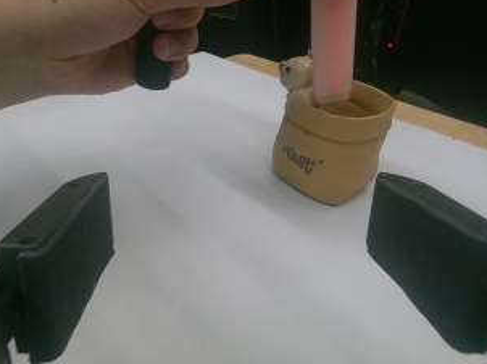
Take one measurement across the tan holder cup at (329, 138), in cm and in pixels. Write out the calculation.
Real span ≈ 7.5 cm
Edge pixels: (281, 124), (378, 154)
Span in the image = √((378 − 281)² + (154 − 124)²) = 102 px
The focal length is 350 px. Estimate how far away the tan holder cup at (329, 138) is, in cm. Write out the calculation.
Depth = focal length × real span / span in the image = 350 × 7.5 / 102 = 25.7 cm
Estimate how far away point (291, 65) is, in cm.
25.2
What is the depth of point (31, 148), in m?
0.348
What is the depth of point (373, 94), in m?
0.272
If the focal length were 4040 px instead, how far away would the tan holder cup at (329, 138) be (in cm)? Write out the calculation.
Depth = focal length × real span / span in the image = 4040 × 7.5 / 102 = 297.1 cm
